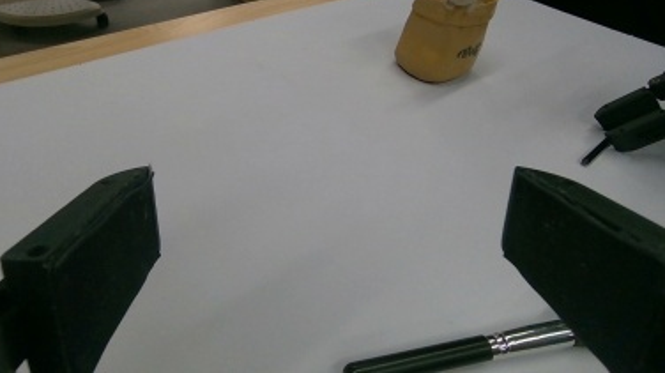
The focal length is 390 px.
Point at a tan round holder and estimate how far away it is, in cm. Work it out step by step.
Location: (439, 45)
Edge pixels: (410, 16), (481, 43)
Apparent size = √((481 - 410)² + (43 - 16)²) = 76 px
Physical size ≈ 7.2 cm
Distance from the camera = focal length · physical size / apparent size = 390 · 7.2 / 76 = 36.9 cm
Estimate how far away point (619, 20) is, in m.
0.720
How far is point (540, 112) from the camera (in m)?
0.353
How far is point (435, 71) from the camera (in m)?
0.368
